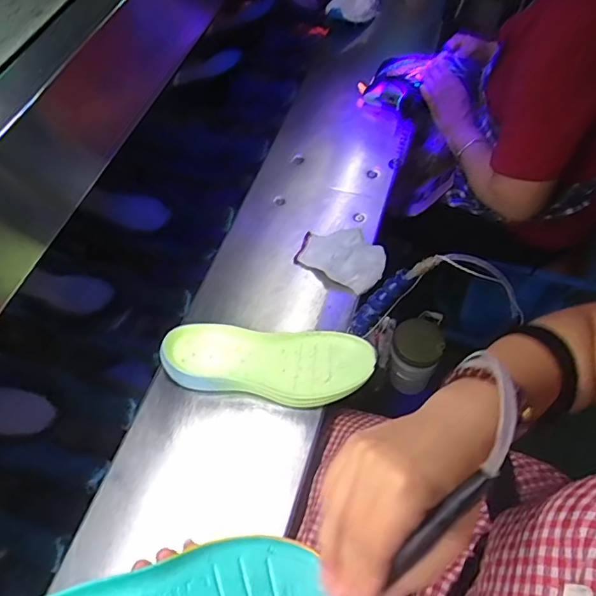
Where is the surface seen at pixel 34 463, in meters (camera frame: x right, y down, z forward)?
(-0.365, 0.229, 0.679)

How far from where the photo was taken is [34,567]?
0.632 metres

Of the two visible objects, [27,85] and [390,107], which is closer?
[27,85]

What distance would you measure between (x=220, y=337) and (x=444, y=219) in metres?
0.543

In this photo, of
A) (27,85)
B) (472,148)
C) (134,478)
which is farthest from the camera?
(472,148)

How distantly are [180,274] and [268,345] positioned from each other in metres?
0.248

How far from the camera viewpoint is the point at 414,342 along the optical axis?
2.336 feet

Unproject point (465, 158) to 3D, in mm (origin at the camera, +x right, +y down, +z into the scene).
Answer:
(311, -258, 908)

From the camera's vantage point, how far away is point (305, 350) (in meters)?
0.678

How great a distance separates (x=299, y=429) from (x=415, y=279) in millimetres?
244

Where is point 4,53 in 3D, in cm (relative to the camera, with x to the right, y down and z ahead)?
(-23.3, -19.4, 38.8)

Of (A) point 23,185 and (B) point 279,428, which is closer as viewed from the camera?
(B) point 279,428

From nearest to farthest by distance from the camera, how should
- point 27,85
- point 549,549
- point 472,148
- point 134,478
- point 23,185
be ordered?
point 549,549 < point 27,85 < point 134,478 < point 23,185 < point 472,148

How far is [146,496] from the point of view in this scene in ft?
2.011

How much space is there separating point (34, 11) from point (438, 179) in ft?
2.459

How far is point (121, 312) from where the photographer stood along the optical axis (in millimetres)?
794

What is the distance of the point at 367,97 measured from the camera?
969mm

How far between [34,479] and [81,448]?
0.068 meters

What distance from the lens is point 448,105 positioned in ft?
3.019

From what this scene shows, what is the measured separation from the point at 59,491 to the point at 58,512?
0.027 meters

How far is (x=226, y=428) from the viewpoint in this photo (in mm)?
651

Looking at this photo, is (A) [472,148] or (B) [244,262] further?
(A) [472,148]

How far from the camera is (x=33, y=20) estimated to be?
41.2 centimetres
